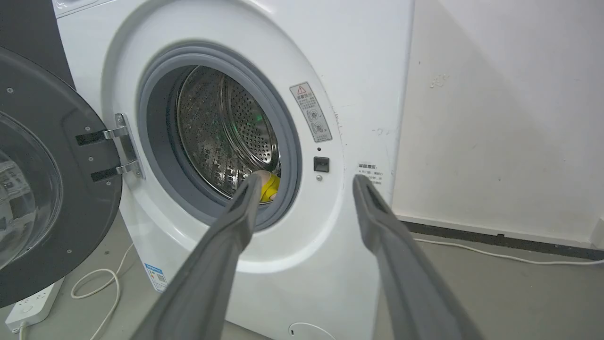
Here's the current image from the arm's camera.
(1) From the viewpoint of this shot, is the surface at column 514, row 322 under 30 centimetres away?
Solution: no
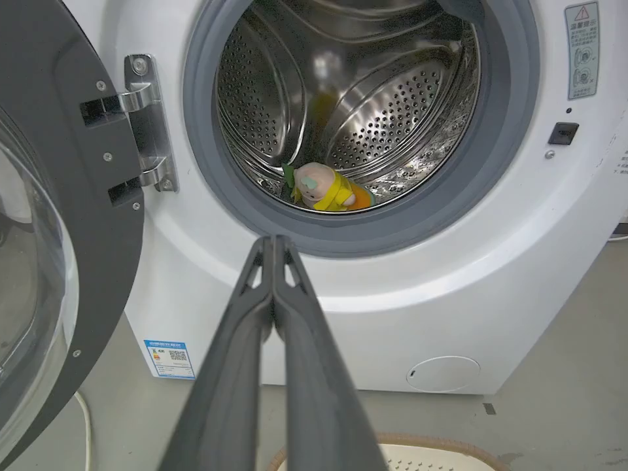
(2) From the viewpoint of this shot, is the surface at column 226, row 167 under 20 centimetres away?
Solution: no
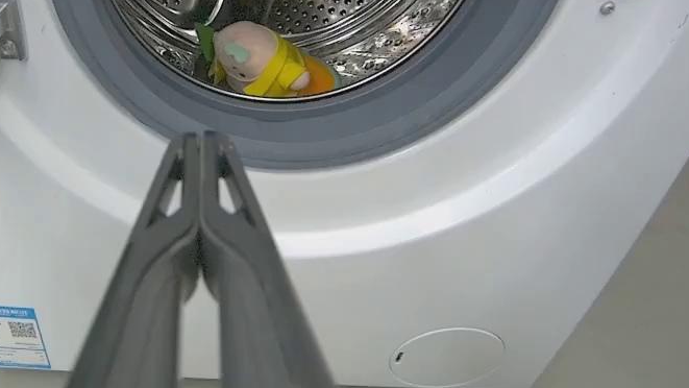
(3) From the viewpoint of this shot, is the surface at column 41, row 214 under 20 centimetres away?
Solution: no
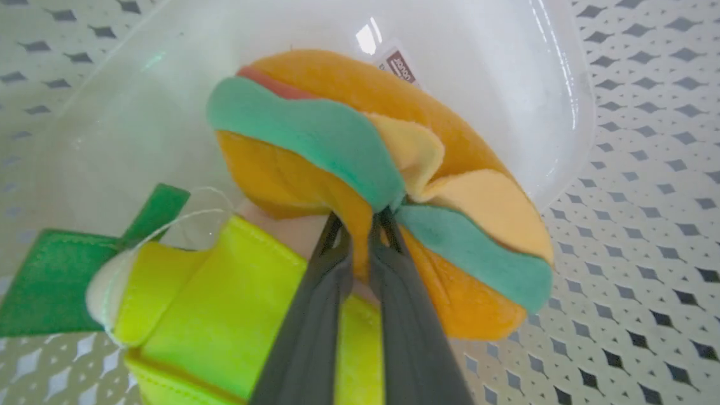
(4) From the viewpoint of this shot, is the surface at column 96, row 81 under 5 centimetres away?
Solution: no
